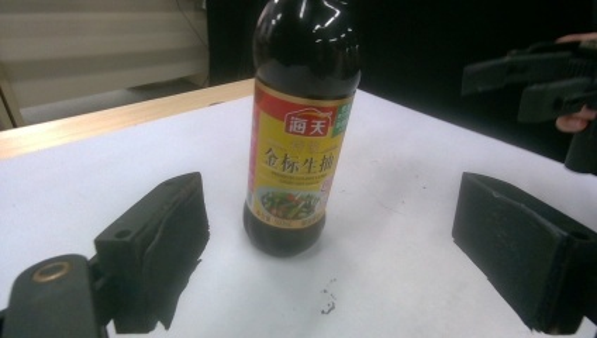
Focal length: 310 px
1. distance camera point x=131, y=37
1.38 metres.
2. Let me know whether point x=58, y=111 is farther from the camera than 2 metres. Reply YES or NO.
NO.
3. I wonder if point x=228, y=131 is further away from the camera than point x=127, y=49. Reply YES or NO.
NO.
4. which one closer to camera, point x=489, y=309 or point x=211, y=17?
Point x=489, y=309.
